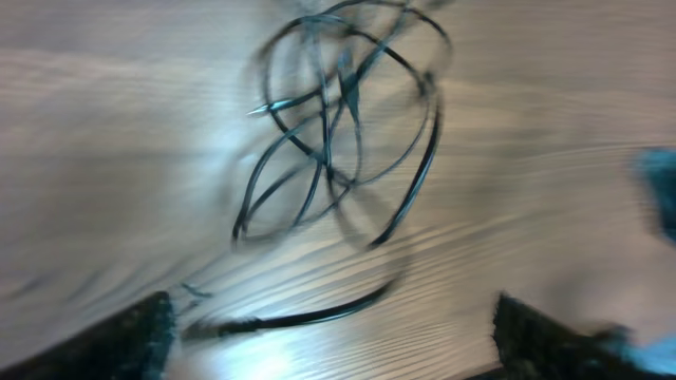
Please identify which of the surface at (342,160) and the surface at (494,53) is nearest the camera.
The surface at (342,160).
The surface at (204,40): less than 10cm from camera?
No.
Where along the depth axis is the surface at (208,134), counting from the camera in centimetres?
29.5cm.
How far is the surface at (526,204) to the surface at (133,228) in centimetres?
45.9cm.
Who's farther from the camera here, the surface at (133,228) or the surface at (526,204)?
The surface at (526,204).
